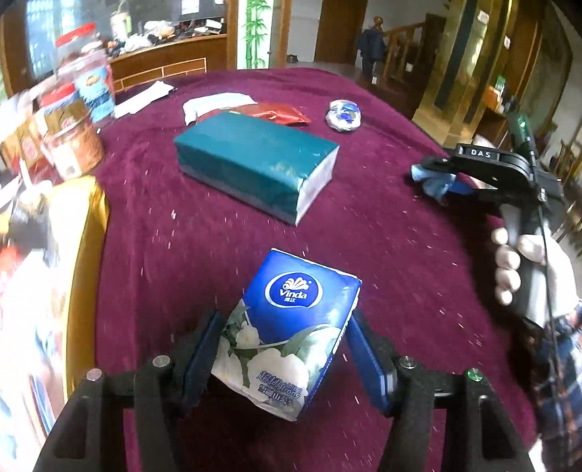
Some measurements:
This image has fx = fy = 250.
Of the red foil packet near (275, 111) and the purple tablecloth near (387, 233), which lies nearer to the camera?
the purple tablecloth
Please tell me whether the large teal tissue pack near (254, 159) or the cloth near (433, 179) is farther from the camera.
the cloth
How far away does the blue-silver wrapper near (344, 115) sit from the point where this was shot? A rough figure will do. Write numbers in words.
thirty-five centimetres
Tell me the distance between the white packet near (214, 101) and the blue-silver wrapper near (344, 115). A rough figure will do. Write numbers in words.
twenty-two centimetres
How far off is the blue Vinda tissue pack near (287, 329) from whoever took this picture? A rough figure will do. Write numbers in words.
ten centimetres
